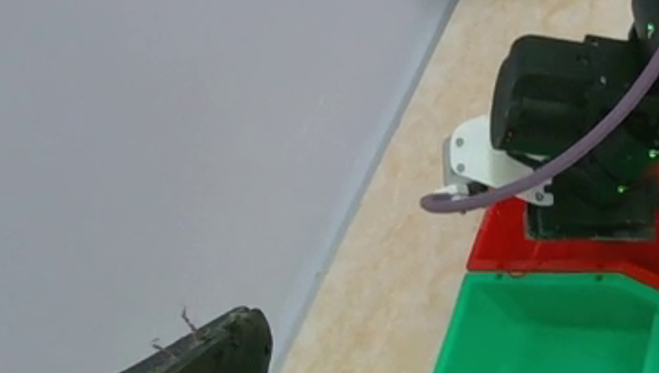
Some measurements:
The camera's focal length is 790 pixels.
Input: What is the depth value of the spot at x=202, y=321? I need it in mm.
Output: 824
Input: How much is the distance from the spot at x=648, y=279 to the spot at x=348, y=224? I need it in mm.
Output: 424
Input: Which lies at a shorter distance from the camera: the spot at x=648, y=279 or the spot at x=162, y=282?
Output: spot at x=648, y=279
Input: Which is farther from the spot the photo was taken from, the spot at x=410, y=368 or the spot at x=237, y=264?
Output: spot at x=237, y=264
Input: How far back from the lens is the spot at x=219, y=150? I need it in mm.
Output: 835
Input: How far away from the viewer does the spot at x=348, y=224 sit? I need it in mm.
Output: 920
